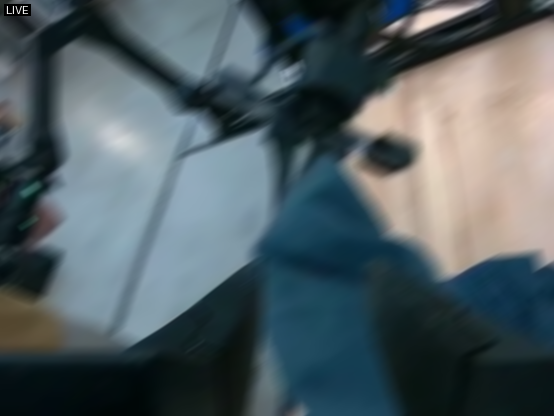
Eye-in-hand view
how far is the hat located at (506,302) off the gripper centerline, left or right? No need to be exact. right 8 in
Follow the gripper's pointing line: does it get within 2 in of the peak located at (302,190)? yep
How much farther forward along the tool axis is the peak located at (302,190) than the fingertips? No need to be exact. approx. 6 in
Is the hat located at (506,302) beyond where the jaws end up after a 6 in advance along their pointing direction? yep
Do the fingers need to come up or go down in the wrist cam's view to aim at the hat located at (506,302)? down
